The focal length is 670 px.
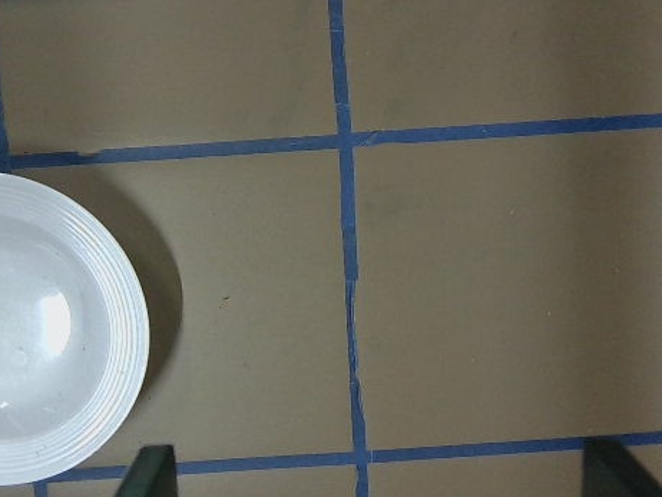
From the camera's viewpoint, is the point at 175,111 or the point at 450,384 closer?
the point at 175,111

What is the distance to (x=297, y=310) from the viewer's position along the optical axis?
1.639ft

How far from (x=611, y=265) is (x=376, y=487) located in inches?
9.69

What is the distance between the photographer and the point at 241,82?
47.0 centimetres

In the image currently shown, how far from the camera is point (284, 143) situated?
47.8 centimetres

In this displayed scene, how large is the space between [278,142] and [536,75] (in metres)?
0.191

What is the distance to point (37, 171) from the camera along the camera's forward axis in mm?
478

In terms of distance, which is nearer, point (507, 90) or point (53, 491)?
point (507, 90)

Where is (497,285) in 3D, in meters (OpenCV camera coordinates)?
(0.124, 0.028, 0.500)

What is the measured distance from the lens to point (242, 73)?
469 mm

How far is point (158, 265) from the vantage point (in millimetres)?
492

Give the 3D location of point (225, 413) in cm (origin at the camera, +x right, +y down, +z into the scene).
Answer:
(-8.0, 12.5, 51.2)

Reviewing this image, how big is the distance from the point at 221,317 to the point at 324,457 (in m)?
0.135

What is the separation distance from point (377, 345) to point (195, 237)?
0.519ft

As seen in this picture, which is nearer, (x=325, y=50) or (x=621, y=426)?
(x=325, y=50)

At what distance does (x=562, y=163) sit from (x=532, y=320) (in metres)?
0.118

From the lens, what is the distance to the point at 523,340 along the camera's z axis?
1.666ft

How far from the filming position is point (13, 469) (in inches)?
19.08

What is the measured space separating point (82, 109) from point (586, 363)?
16.44 inches

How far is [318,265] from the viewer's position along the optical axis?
1.621 ft

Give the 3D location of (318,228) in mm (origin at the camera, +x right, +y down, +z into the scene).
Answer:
(-9, -15, 489)
